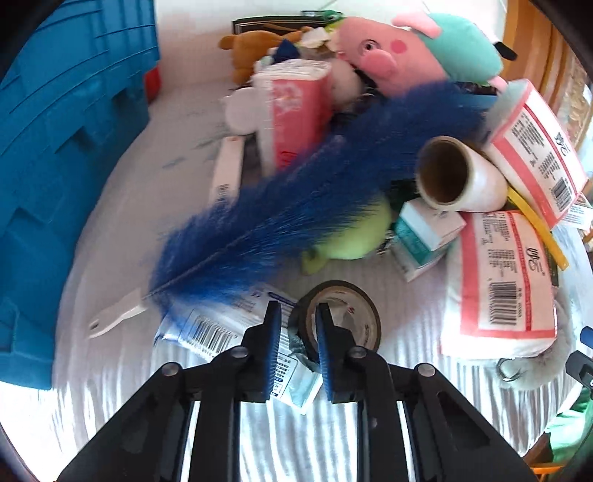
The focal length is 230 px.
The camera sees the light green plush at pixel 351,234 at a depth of 14.2 cm.
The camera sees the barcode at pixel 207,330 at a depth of 12.7 cm.
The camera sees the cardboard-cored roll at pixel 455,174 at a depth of 11.4 cm.
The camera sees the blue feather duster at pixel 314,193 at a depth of 12.6 cm.
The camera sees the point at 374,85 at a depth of 17.0 cm.
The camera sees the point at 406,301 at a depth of 15.1 cm.
